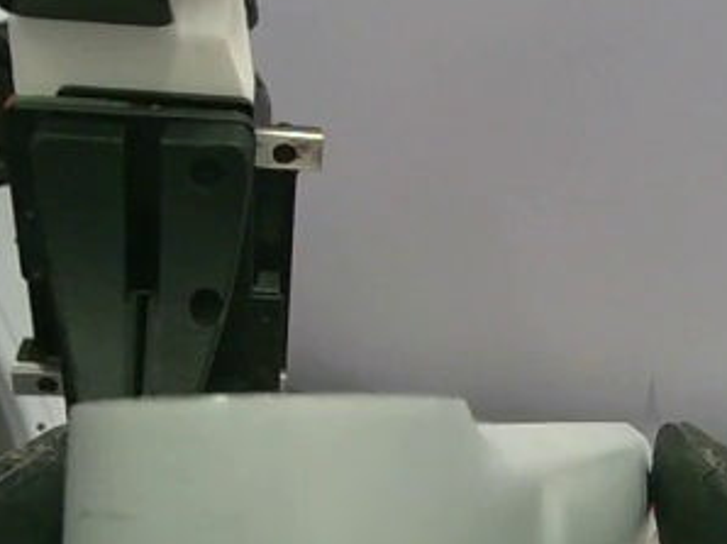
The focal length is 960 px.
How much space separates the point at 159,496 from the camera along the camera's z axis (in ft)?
0.336

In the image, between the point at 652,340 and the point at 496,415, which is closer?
the point at 652,340

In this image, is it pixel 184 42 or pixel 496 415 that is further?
pixel 496 415

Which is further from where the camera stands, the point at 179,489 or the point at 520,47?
the point at 520,47

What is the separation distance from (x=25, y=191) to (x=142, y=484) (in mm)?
161

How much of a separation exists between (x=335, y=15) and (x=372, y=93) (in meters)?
0.065

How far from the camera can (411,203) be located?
79.0 centimetres

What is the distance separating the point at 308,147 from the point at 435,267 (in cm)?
57.6

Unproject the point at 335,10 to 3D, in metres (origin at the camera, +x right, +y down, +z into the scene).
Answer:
(-0.020, -0.190, 0.709)

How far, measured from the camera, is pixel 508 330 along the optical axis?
2.777 feet

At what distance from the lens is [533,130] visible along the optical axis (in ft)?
2.415

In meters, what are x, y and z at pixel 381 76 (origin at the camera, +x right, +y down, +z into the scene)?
(0.015, -0.147, 0.733)

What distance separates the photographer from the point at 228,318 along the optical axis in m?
0.264

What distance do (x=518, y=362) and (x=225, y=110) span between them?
65.2cm

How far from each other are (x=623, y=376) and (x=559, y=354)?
0.063 meters

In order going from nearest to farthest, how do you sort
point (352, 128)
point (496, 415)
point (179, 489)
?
point (179, 489) → point (352, 128) → point (496, 415)

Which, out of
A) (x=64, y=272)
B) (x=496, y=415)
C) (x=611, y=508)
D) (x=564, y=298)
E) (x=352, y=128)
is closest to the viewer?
(x=611, y=508)

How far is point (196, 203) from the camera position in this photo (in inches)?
9.26

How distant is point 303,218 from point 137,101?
1.860 ft

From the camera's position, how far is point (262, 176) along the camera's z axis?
0.864ft

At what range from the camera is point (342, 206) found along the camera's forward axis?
0.802m

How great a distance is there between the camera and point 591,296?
0.814 m

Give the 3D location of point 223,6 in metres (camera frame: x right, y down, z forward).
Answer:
(-0.034, -0.066, 0.242)
